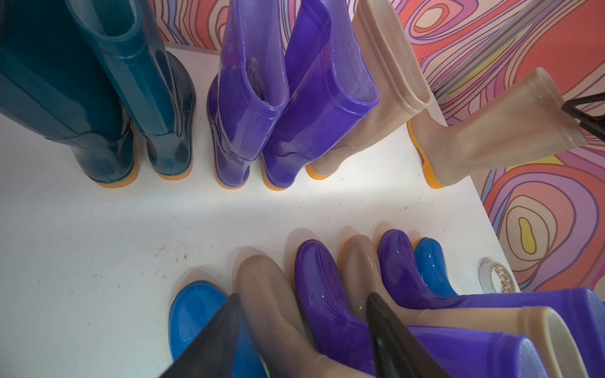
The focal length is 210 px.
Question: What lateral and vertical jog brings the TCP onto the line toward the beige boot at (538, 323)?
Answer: Translate 19.4 centimeters right and 8.6 centimeters down.

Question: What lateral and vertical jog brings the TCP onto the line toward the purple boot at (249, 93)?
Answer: Translate 3.9 centimeters left and 7.5 centimeters up.

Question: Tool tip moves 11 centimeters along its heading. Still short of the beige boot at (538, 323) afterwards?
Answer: no

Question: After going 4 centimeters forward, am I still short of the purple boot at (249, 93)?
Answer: yes

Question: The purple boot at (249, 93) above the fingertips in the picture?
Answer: Yes.

